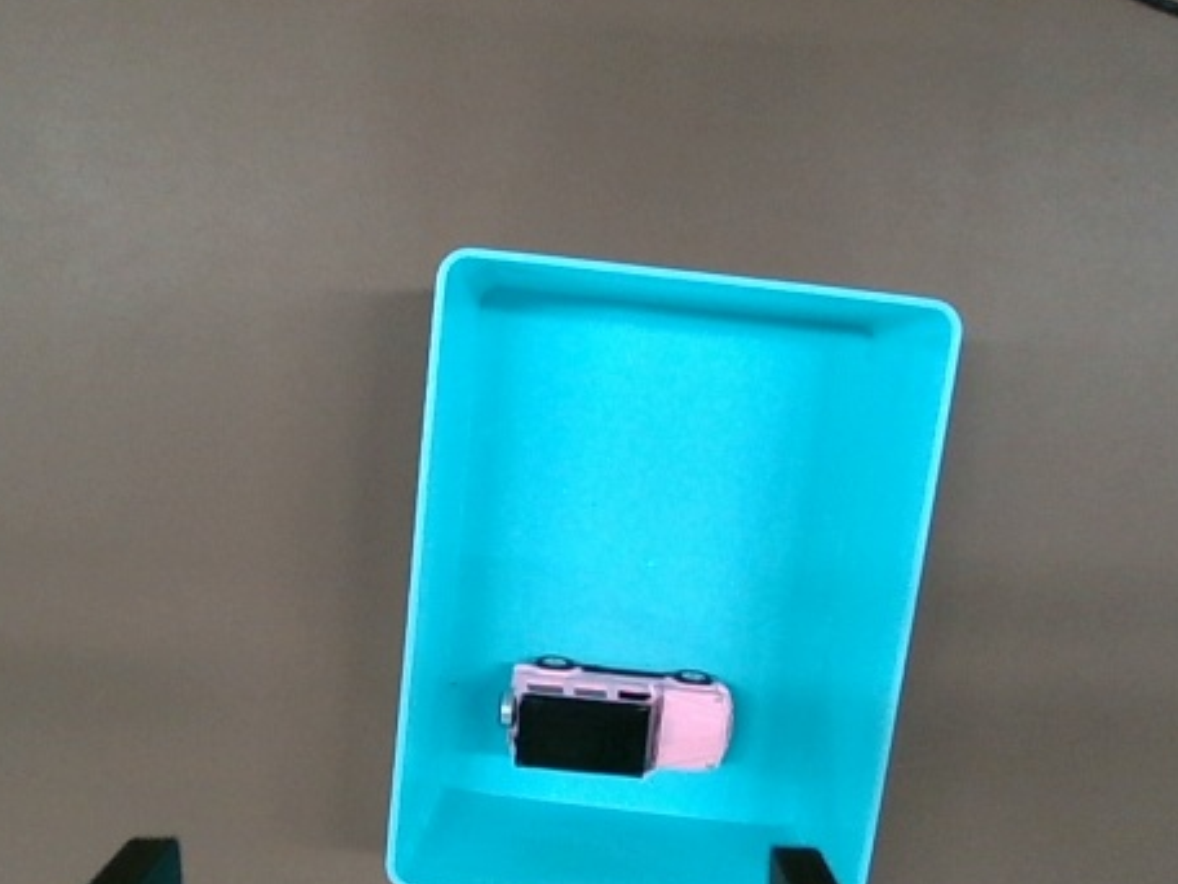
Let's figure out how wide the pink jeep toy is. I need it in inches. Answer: 2
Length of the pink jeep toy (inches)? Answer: 5
